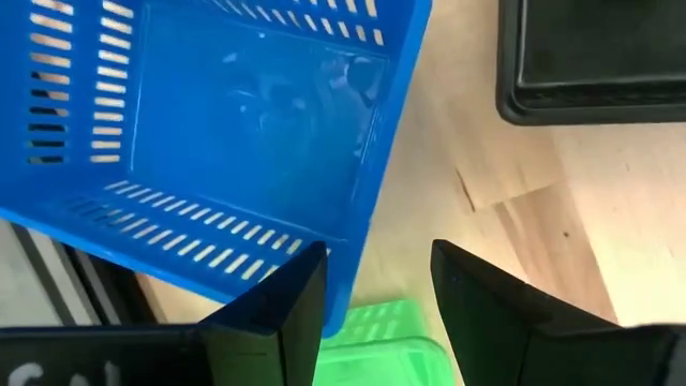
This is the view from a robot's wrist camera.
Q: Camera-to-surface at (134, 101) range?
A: Approx. 17.6 centimetres
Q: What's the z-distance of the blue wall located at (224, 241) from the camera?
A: Approx. 14.9 centimetres
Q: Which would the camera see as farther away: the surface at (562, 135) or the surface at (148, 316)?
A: The surface at (148, 316)
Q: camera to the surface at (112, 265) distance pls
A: Approx. 19.2 centimetres
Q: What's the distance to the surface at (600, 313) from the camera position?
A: Approx. 14.7 centimetres
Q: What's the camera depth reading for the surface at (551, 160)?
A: Approx. 14.2 centimetres
